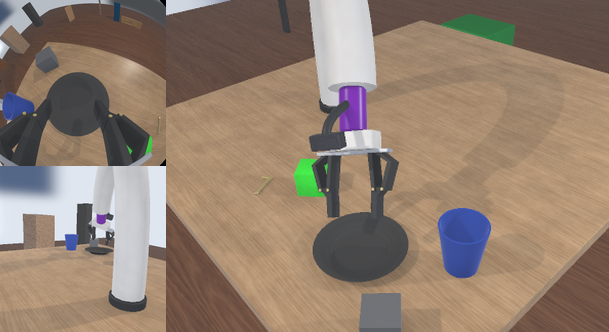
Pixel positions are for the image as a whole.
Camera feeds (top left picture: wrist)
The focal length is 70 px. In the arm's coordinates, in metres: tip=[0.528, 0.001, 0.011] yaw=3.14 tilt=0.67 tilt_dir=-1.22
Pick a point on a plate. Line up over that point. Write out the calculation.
Plate: pixel (76, 103)
Going straight down, the gripper lands at: (79, 106)
Error right in the image ≈ -0.008 m
Error up in the image ≈ 0.008 m
Image right, in the arm's axes = (cos(yaw), sin(yaw)) = (cos(3.14), sin(3.14)) = (-1.000, 0.002)
Image up, in the arm's axes = (-sin(yaw), cos(yaw)) = (-0.002, -1.000)
Move = error right × image right + error up × image up = -0.008 × (-1.000, 0.002) + 0.008 × (-0.002, -1.000) = (0.008, -0.008) m
New position = tip + move = (0.528, 0.001) + (0.008, -0.008) = (0.536, -0.007) m
Distance to move = √(0.008² + (-0.008)²) = 0.011 m
Lined up before moving (within 0.02 m)? 0.011 < 0.02, so yes
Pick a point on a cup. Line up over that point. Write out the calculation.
Cup: pixel (18, 106)
Going straight down, the gripper lands at: (79, 106)
Error right in the image ≈ -0.133 m
Error up in the image ≈ -0.011 m
Image right, in the arm's axes = (cos(yaw), sin(yaw)) = (cos(3.14), sin(3.14)) = (-1.000, 0.002)
Image up, in the arm's axes = (-sin(yaw), cos(yaw)) = (-0.002, -1.000)
Move = error right × image right + error up × image up = -0.133 × (-1.000, 0.002) + (-0.011) × (-0.002, -1.000) = (0.133, 0.011) m
New position = tip + move = (0.528, 0.001) + (0.133, 0.011) = (0.661, 0.012) m
Distance to move = √(0.133² + 0.011²) = 0.133 m
Lined up before moving (within 0.02 m)? 0.133 ≥ 0.02, so no
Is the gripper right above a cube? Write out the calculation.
Cube: pixel (46, 60)
Going straight down, the gripper lands at: (79, 106)
Error right in the image ≈ -0.079 m
Error up in the image ≈ 0.117 m
Image right, in the arm's axes = (cos(yaw), sin(yaw)) = (cos(3.14), sin(3.14)) = (-1.000, 0.002)
Image up, in the arm's axes = (-sin(yaw), cos(yaw)) = (-0.002, -1.000)
Move = error right × image right + error up × image up = -0.079 × (-1.000, 0.002) + 0.117 × (-0.002, -1.000) = (0.079, -0.117) m
New position = tip + move = (0.528, 0.001) + (0.079, -0.117) = (0.607, -0.116) m
Distance to move = √(0.079² + (-0.117)²) = 0.141 m
Lined up (within 0.02 m)? 0.141 ≥ 0.02, so no
